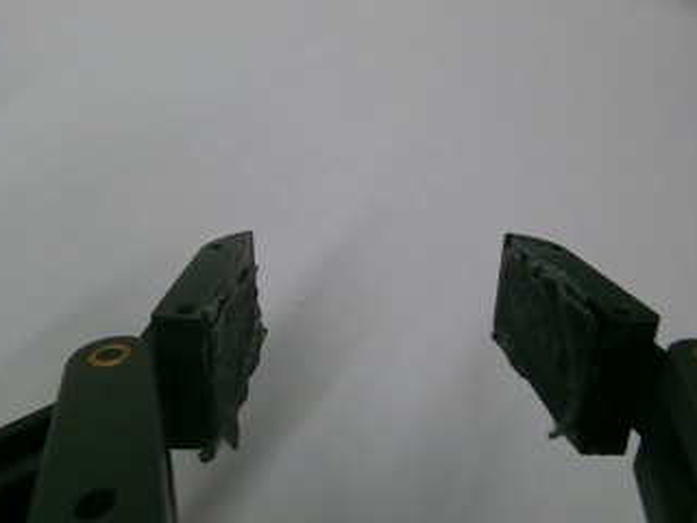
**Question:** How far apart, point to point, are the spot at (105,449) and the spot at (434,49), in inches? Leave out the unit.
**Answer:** 8.3

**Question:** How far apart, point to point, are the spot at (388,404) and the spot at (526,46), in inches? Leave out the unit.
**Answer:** 7.4

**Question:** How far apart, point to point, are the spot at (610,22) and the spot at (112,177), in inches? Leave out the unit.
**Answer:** 10.4

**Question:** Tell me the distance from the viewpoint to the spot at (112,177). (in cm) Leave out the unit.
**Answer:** 14.6

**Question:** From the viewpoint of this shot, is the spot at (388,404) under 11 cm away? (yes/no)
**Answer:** No

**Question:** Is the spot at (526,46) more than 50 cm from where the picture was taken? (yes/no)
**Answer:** No

